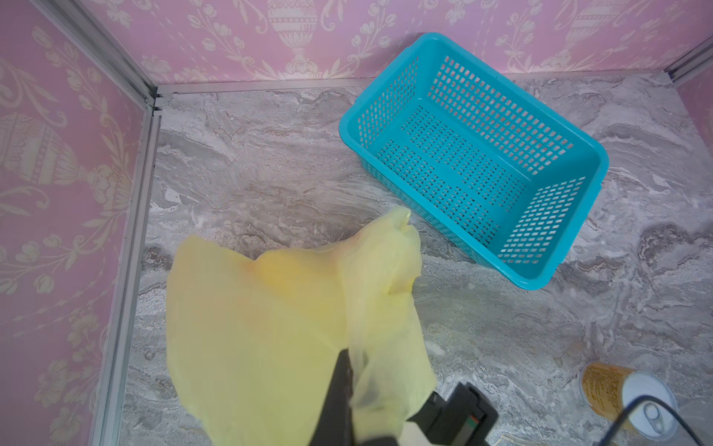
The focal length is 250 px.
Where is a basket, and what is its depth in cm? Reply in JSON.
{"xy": [474, 152], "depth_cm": 48.9}
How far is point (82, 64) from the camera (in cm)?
40.2
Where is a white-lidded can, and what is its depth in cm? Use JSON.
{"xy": [612, 384], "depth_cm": 34.7}
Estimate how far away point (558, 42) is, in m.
0.507
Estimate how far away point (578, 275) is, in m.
0.436
